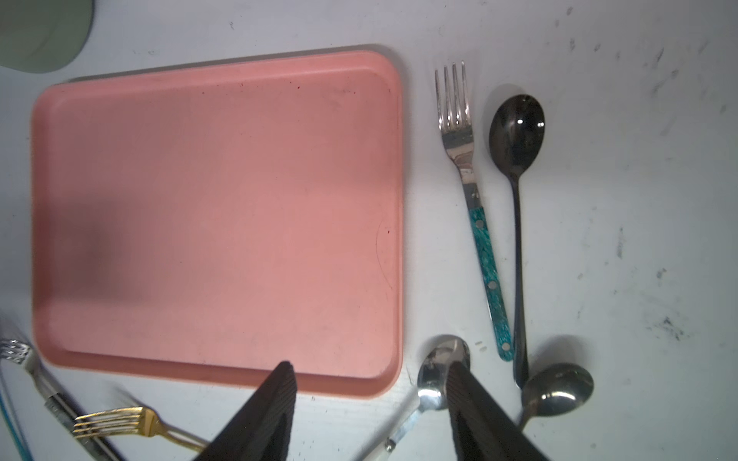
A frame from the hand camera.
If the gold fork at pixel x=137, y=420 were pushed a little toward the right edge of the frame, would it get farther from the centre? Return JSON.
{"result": "no"}

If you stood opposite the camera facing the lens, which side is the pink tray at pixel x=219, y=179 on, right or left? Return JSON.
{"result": "right"}

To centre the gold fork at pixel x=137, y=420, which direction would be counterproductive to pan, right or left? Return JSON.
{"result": "right"}

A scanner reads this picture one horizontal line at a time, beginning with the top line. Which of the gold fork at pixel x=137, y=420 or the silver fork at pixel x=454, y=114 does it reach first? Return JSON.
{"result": "the silver fork"}

